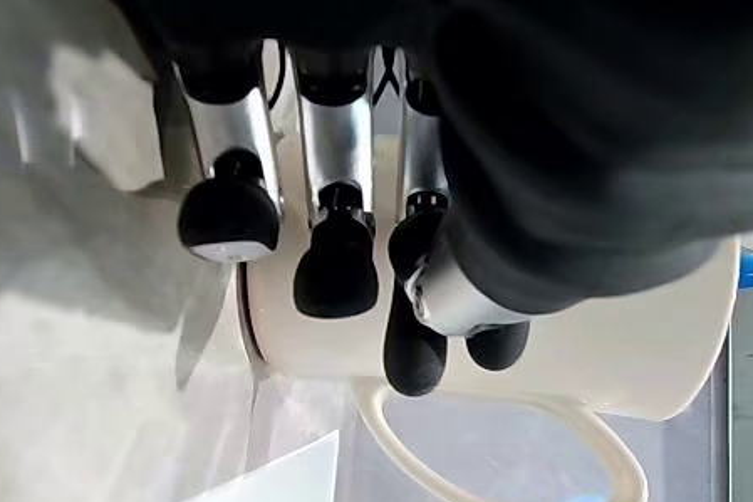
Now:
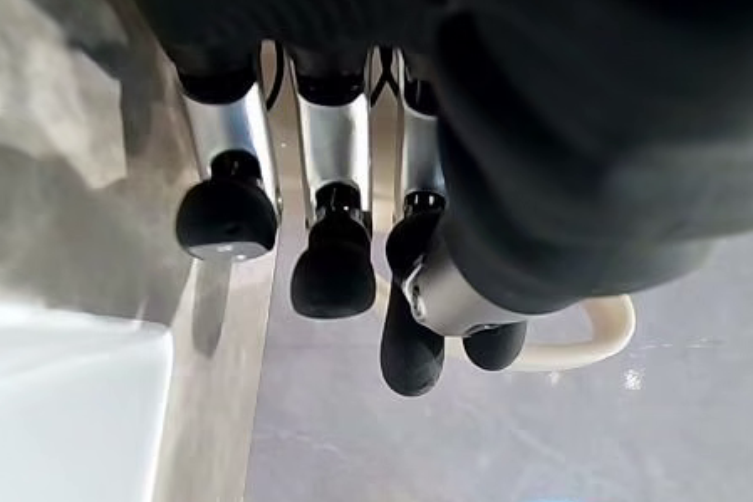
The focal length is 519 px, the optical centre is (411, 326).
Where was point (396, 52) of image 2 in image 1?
on the gripper
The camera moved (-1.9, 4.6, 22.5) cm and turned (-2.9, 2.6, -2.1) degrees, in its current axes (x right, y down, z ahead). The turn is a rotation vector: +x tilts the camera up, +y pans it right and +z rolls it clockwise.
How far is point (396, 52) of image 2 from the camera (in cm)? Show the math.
Same point in image 1: it moves with the camera, so can't triangulate
Estimated depth ≈ 11.7 cm
